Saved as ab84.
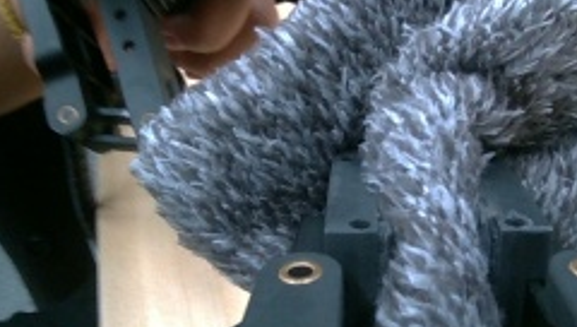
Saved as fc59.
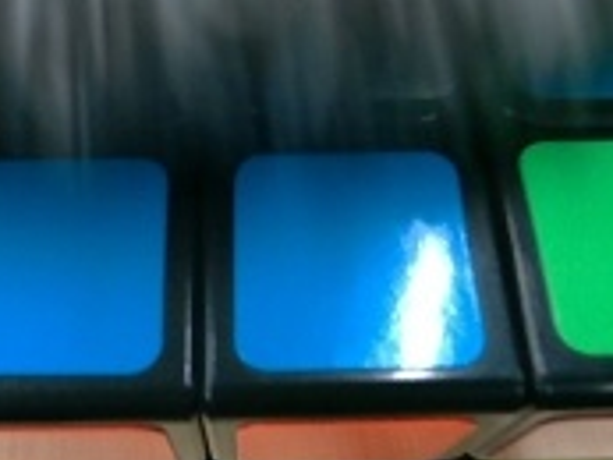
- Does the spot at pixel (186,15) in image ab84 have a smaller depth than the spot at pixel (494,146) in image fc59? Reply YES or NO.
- NO.
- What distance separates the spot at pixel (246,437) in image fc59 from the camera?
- About 6.6 centimetres.
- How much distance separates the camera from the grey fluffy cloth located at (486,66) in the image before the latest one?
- About 8.2 centimetres.
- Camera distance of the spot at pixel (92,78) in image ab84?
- About 15.3 centimetres.
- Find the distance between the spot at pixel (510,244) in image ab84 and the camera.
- About 7.1 centimetres.
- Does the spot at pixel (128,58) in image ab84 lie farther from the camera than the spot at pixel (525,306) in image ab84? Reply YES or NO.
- YES.
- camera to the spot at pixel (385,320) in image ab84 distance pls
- About 7.1 centimetres.
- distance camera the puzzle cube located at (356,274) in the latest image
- About 6.4 centimetres.
